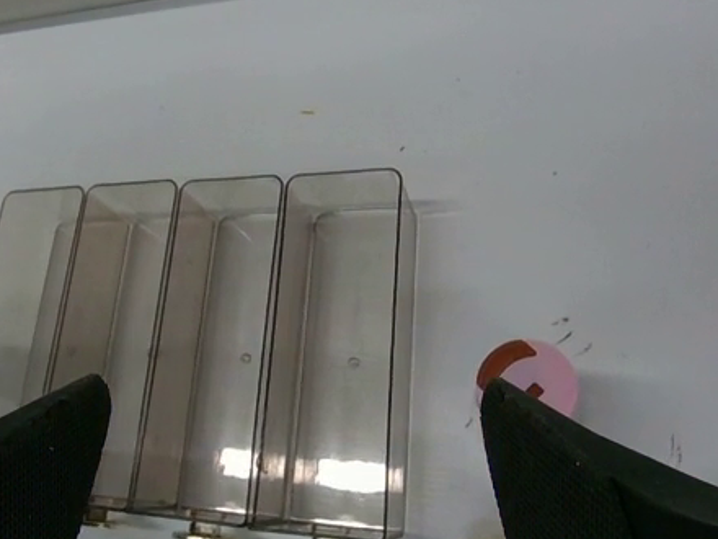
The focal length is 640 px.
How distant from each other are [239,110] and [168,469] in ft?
0.959

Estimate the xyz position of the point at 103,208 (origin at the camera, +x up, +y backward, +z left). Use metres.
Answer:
(0.048, -0.496, 0.202)

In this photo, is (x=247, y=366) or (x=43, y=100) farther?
(x=43, y=100)

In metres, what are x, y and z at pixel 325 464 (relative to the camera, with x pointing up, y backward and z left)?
(-0.130, -0.420, 0.022)

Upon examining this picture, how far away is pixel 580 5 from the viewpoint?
19.42 inches

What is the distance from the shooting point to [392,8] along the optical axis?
1.750ft

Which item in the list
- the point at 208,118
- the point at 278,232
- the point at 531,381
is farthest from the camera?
the point at 208,118

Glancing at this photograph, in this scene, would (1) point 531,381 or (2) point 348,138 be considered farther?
(2) point 348,138

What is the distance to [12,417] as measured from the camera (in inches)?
4.26

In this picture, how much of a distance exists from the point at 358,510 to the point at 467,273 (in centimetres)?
17.3

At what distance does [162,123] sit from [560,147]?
12.83 inches

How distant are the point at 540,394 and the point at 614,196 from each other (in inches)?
7.52

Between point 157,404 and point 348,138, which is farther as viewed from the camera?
point 348,138

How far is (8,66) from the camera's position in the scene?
62.4cm

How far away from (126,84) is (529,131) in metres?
0.356

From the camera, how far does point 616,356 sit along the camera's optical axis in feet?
1.320

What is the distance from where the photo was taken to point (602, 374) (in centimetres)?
40.1

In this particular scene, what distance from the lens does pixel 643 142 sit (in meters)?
0.445

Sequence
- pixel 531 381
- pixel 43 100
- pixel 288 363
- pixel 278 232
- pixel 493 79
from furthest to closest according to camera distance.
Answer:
pixel 43 100, pixel 493 79, pixel 288 363, pixel 278 232, pixel 531 381

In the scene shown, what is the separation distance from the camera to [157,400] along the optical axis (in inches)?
18.27

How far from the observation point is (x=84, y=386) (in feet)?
0.431

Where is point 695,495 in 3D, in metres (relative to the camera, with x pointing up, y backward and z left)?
(-0.028, -0.080, -0.042)

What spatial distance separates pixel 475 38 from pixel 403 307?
0.219 metres
